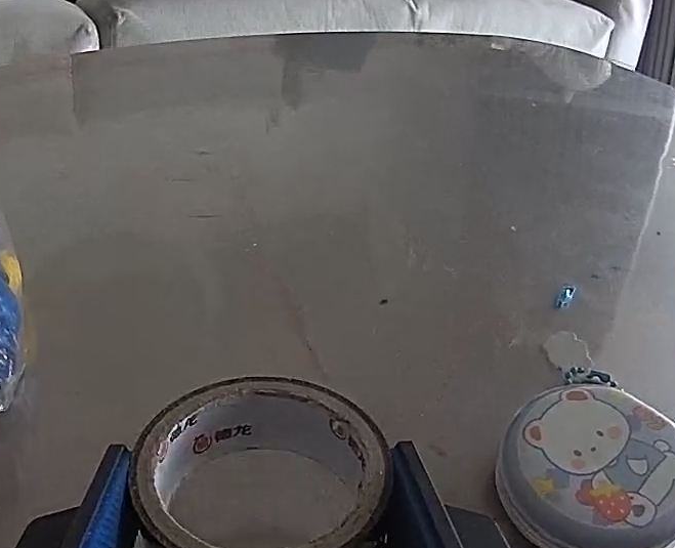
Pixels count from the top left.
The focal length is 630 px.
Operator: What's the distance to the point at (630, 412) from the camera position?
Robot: The point at (630, 412) sits about 153 millimeters away.
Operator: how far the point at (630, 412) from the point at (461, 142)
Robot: ~254 millimeters
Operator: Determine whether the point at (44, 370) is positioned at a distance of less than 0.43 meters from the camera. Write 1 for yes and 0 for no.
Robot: 1
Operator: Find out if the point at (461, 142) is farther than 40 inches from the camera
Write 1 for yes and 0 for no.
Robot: 0
